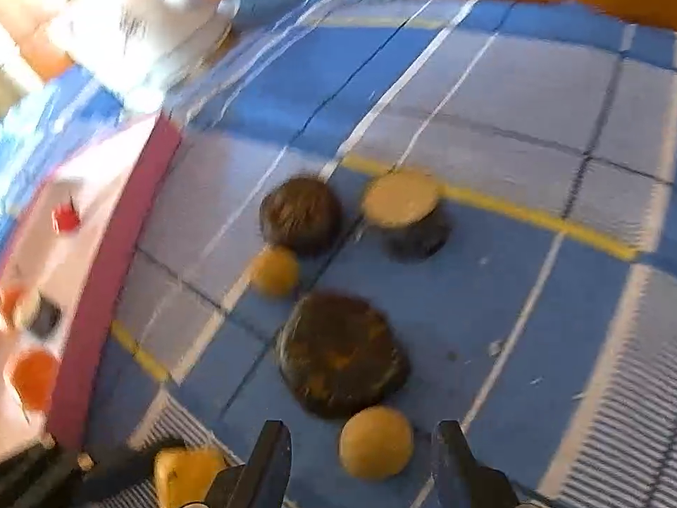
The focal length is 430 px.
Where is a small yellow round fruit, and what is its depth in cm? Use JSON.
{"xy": [375, 445], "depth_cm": 14.2}
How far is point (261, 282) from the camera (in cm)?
19.6
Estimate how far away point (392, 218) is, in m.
0.177
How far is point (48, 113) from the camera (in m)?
0.621
